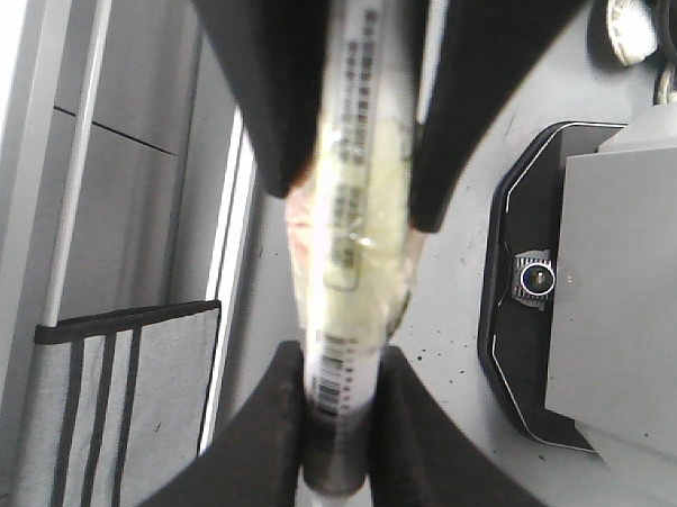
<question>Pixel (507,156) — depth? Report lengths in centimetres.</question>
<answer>The depth is 100.3cm.</answer>
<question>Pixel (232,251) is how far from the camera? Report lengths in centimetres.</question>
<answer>Approximately 65.8cm.</answer>
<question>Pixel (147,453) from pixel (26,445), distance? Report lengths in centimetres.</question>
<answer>Straight line: 16.9cm.</answer>
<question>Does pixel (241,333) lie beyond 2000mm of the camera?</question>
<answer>no</answer>
